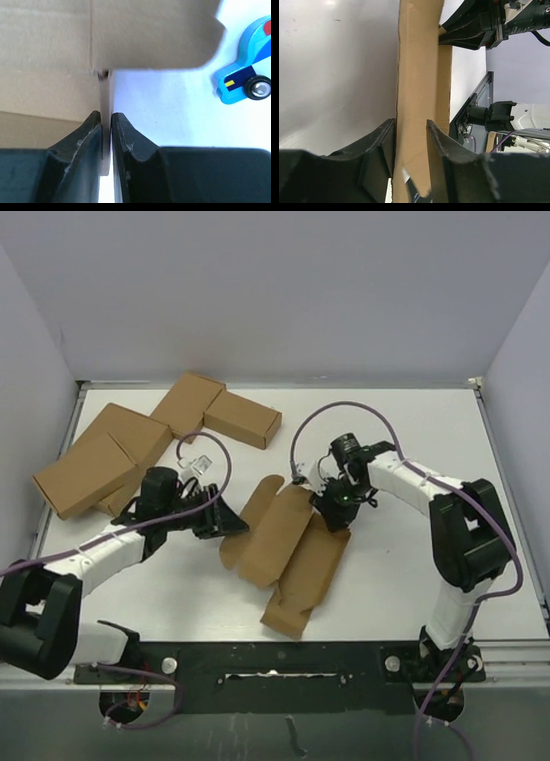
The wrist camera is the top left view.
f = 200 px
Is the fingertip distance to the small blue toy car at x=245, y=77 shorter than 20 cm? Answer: yes
